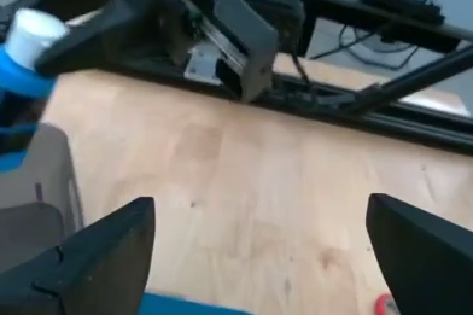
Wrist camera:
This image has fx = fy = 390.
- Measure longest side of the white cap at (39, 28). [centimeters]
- 2.9 centimetres
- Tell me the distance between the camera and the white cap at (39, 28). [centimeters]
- 19.7 centimetres
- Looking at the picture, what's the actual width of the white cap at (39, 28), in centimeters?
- 2.0 centimetres
